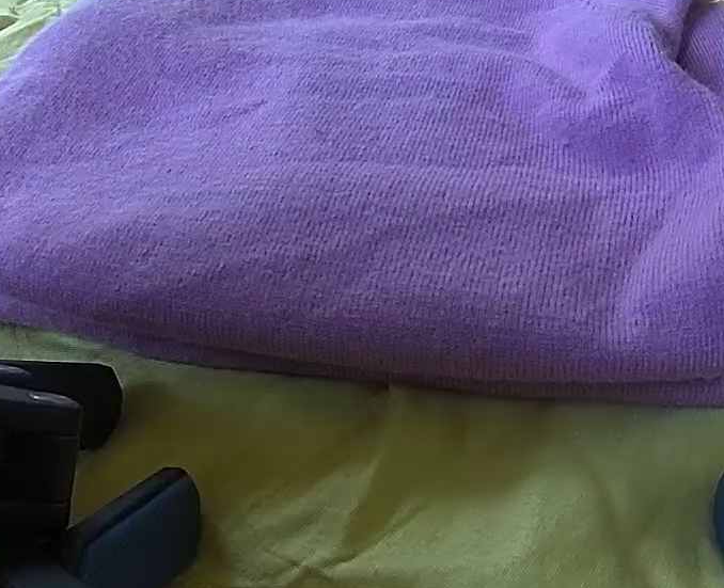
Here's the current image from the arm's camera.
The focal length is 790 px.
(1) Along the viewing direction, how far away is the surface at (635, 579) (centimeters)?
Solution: about 12.6 centimeters
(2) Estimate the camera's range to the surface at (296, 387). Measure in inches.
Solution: about 6.6 inches
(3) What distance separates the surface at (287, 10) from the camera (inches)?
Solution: about 10.0 inches
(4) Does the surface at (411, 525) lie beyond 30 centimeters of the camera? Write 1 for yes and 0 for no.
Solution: 0
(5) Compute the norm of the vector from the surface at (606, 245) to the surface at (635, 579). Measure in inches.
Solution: about 2.7 inches
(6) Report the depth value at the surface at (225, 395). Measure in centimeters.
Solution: about 16.7 centimeters
